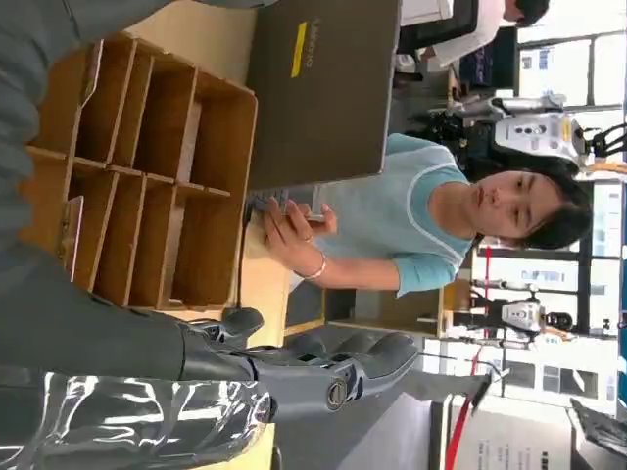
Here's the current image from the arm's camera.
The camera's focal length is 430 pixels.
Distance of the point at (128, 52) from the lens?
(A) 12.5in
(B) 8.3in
(A)
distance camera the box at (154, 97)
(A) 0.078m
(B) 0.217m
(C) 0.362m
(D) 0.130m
(C)
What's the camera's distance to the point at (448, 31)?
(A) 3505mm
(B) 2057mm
(B)
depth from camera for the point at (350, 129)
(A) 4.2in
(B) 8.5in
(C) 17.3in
(C)
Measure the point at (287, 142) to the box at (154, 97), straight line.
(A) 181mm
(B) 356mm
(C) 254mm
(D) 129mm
(A)
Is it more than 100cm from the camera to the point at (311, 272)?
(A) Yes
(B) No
(B)
